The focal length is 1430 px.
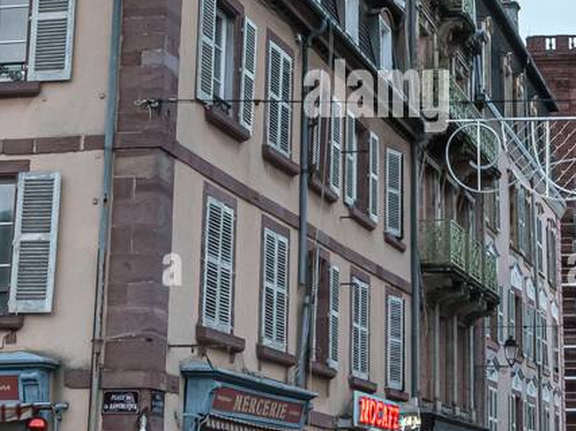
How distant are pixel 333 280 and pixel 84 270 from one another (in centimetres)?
681

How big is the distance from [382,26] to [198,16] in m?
8.67

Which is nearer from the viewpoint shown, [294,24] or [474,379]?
[294,24]

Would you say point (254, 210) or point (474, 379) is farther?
point (474, 379)

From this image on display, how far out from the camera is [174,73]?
16936 millimetres

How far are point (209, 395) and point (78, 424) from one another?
176cm

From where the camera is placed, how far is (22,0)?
1747 cm

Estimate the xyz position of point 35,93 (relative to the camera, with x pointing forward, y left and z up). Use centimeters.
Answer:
(1700, 295, 144)

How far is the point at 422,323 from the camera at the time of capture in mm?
28012

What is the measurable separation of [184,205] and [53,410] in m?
2.89

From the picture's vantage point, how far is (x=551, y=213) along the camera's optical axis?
146ft

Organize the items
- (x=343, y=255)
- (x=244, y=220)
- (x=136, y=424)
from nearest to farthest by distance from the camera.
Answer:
(x=136, y=424)
(x=244, y=220)
(x=343, y=255)

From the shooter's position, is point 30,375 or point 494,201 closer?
point 30,375

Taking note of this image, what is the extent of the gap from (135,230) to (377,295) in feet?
30.2

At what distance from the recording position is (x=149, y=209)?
1632 centimetres

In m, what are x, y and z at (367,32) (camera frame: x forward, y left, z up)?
(25.40, -1.42, 3.26)

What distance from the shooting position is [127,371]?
15889mm

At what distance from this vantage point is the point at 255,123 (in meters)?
20.0

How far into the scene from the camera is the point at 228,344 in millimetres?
18127

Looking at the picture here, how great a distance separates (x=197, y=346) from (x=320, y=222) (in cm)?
535

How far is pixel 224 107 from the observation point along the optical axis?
18513mm

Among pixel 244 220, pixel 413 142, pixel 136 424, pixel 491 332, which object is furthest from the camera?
pixel 491 332

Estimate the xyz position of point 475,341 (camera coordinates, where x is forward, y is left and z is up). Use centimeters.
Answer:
(3244, -425, -286)
